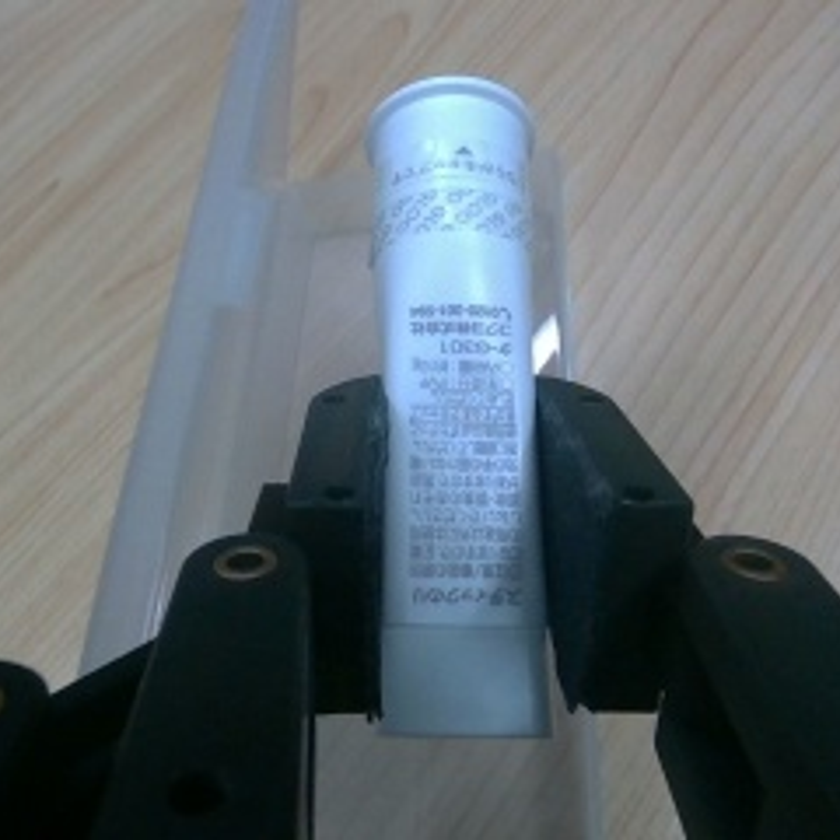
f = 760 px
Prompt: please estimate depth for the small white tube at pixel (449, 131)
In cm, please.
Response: 11.3 centimeters

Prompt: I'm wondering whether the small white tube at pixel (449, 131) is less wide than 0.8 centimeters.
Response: Nope

